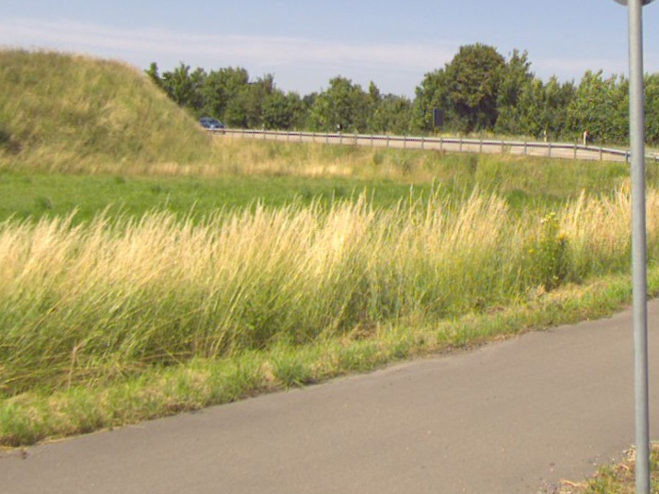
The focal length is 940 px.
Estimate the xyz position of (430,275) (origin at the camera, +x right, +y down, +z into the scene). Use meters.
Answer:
(1.11, 0.30, 10.22)

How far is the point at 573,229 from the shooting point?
12.8 meters

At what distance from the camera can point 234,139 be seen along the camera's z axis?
7525cm

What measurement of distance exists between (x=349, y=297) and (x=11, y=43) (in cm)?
5362

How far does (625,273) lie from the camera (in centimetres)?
1249

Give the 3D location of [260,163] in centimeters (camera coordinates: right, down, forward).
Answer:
(-446, -528, 6114)

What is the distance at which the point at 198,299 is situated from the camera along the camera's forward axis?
817cm

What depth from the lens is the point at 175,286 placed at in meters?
8.12

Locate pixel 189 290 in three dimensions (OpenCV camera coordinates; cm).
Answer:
(-116, 34, 799)

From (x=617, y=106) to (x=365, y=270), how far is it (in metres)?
68.5

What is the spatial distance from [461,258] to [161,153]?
156ft

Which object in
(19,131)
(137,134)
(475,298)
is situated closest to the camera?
(475,298)

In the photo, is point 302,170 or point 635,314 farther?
point 302,170

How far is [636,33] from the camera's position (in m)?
3.84

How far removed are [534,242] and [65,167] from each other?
40.4 m

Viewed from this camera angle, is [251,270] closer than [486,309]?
Yes

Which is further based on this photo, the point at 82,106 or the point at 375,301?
the point at 82,106

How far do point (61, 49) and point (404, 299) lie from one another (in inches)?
2211

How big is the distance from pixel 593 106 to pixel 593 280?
67.5 m

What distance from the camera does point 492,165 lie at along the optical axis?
47827 millimetres

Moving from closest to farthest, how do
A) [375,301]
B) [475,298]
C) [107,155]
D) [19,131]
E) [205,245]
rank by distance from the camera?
1. [205,245]
2. [375,301]
3. [475,298]
4. [19,131]
5. [107,155]

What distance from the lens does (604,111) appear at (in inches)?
2915

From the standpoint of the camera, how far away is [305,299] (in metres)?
9.00
